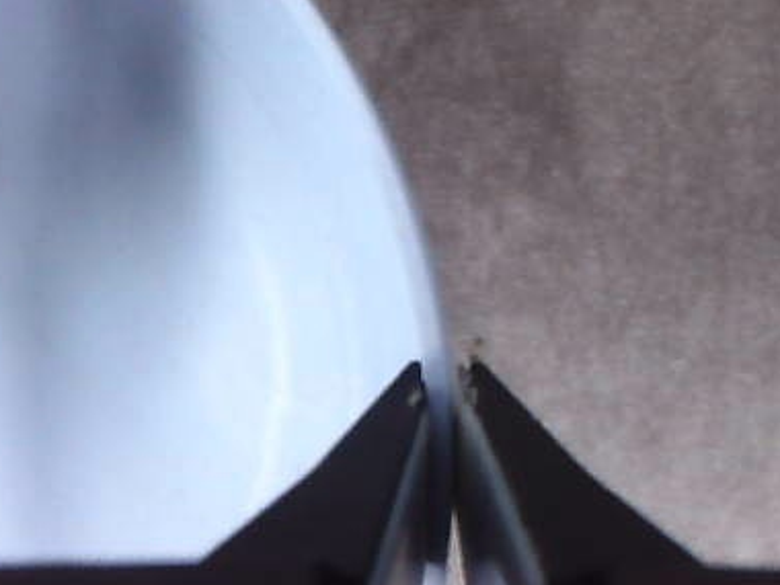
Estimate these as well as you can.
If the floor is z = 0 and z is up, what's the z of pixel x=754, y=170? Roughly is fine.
0 centimetres
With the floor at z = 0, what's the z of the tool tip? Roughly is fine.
12 centimetres
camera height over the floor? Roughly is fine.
23 centimetres
